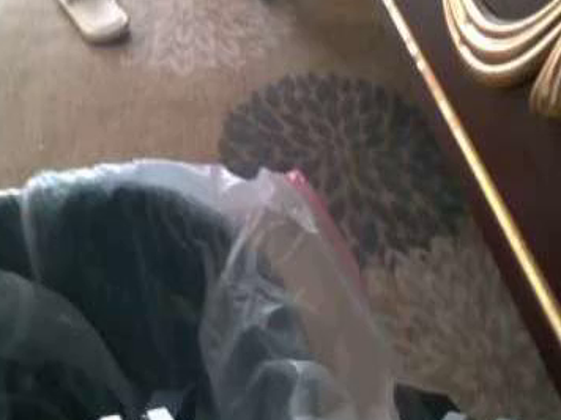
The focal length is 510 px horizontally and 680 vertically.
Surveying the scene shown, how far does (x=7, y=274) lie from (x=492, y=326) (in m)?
0.51

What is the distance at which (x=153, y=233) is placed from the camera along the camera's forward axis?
0.756 ft

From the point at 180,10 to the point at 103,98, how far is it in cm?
28.1

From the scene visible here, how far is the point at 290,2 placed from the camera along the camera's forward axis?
1.07 meters

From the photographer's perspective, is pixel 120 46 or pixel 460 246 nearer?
pixel 460 246

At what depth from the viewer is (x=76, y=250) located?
0.749ft

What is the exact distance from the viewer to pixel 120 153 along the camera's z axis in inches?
28.49

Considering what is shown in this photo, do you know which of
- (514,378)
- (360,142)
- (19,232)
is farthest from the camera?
(360,142)

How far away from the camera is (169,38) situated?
0.93m

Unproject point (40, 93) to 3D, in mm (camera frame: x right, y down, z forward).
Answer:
(-374, -136, 788)

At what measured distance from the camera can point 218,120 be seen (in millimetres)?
781

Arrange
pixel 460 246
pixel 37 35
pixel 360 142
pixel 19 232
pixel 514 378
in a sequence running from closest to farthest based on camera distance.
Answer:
pixel 19 232, pixel 514 378, pixel 460 246, pixel 360 142, pixel 37 35

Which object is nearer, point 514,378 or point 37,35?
point 514,378

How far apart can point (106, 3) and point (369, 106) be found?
505mm

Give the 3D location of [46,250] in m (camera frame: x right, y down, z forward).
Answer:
(-0.106, 0.014, 0.227)

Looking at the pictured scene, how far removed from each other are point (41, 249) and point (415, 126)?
67.8cm

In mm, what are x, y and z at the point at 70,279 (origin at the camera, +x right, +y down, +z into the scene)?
(-97, 24, 231)

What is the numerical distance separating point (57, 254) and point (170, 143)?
20.31 inches

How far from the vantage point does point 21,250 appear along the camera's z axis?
0.23 meters

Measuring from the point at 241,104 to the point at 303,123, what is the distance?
0.333 feet

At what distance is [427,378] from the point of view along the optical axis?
524mm

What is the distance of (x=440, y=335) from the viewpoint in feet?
1.83

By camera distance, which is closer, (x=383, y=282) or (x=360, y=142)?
(x=383, y=282)
